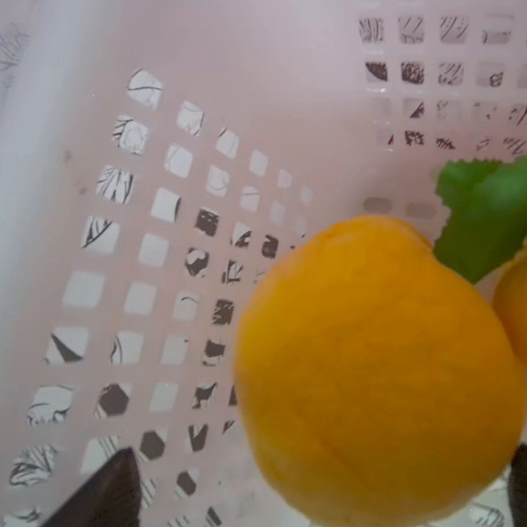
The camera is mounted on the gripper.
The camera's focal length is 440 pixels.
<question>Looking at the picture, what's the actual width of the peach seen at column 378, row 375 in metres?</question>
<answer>Roughly 0.059 m.</answer>
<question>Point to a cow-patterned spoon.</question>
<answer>Cow-patterned spoon not found.</answer>
